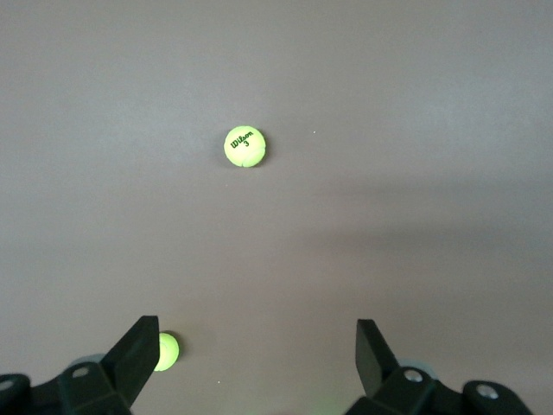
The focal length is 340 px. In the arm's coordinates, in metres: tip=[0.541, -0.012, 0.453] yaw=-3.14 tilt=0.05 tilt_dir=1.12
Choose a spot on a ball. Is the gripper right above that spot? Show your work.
Ball: pixel (244, 143)
Where the gripper would land: (279, 211)
Offset right in the image ≈ -0.051 m
Offset up in the image ≈ 0.120 m
Image right, in the arm's axes = (cos(yaw), sin(yaw)) = (cos(-3.14), sin(-3.14)) = (-1.000, -0.002)
Image up, in the arm's axes = (-sin(yaw), cos(yaw)) = (0.002, -1.000)
Move = offset right × image right + offset up × image up = -0.051 × (-1.000, -0.002) + 0.120 × (0.002, -1.000) = (0.051, -0.120) m
Goal = tip + move = (0.541, -0.012) + (0.051, -0.120) = (0.592, -0.132) m
Distance to move = √(0.051² + (-0.120)²) = 0.130 m
Lined up (within 0.02 m)? 0.130 ≥ 0.02, so no
